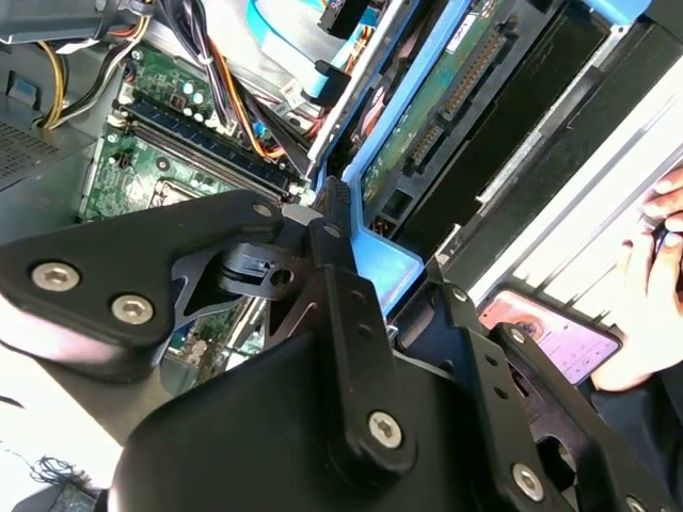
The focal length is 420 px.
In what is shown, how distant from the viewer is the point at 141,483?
50mm

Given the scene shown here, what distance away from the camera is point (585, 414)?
0.317ft

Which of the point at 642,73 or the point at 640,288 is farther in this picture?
the point at 640,288

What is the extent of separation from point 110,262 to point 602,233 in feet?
1.397

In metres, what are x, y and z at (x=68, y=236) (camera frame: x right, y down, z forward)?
(-0.048, -0.003, 0.074)

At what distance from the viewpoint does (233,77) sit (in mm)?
273

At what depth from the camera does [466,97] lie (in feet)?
0.402

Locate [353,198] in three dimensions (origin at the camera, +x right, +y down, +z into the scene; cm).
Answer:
(0.5, -1.9, 14.8)

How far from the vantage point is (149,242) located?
8.0 cm

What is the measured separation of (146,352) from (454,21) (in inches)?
4.88

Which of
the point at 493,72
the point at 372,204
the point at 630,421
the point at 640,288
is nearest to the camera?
the point at 493,72

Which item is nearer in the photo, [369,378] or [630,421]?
[369,378]

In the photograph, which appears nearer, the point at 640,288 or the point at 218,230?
the point at 218,230

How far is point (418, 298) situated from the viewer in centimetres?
12.8

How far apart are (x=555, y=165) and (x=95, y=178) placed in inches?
14.08

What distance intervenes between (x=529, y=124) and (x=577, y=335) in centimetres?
38.8

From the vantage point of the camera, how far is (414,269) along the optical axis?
0.433 feet

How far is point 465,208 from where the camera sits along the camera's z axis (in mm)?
136

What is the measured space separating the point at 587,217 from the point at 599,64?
9.84 inches

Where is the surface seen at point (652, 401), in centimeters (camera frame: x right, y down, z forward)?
(38.0, 18.0, 50.8)

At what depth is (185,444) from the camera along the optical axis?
5.5cm

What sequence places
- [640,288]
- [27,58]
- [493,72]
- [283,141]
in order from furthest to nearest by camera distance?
[640,288], [27,58], [283,141], [493,72]

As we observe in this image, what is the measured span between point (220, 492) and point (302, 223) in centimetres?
7.9
